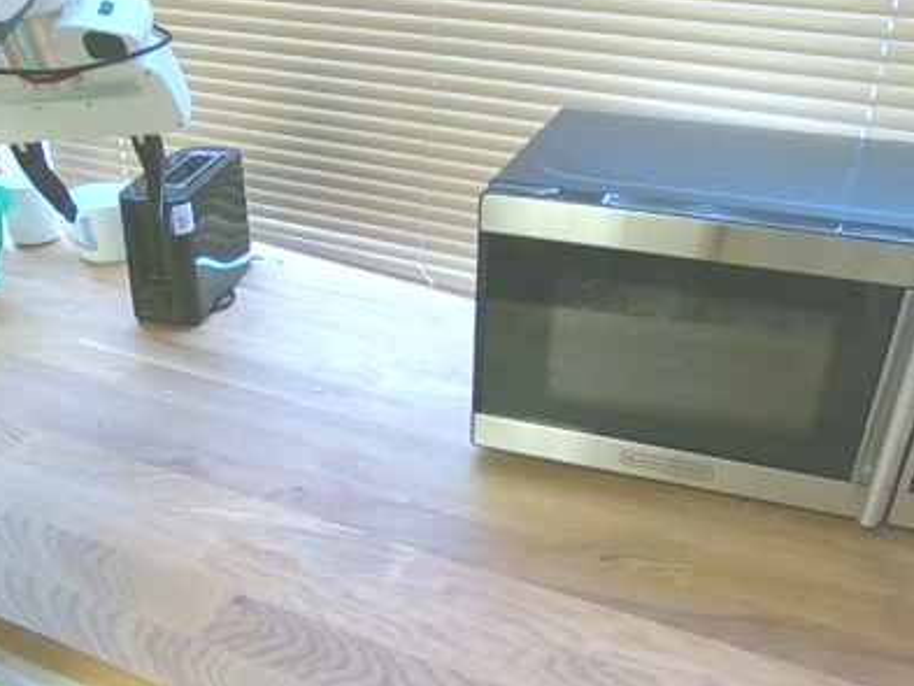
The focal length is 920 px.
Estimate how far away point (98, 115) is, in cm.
77.8
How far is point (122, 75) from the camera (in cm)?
75.4
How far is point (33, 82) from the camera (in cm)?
74.2
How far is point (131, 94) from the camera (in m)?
0.765
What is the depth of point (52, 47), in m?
0.708
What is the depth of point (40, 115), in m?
0.777
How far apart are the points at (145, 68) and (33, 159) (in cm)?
15.7
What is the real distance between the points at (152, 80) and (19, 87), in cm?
11.3
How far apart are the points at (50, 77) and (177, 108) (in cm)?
10.0
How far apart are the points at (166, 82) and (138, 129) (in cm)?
5.9
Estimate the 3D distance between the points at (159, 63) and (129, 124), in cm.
7.0
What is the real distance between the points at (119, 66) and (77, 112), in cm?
6.9
